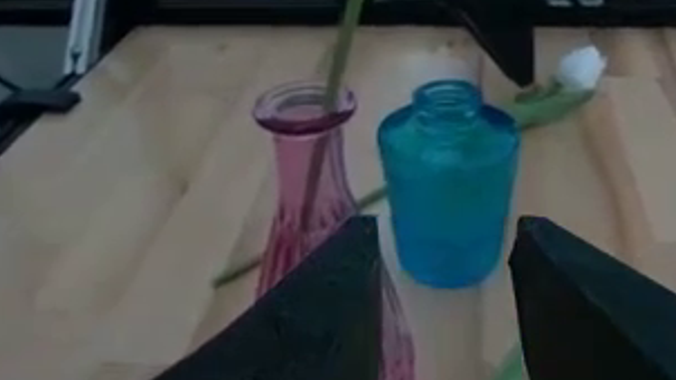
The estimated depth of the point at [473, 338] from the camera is 34.3 cm.
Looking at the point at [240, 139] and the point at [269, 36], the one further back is the point at [269, 36].
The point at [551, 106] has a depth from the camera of 50.4 cm.
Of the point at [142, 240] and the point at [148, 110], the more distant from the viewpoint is the point at [148, 110].
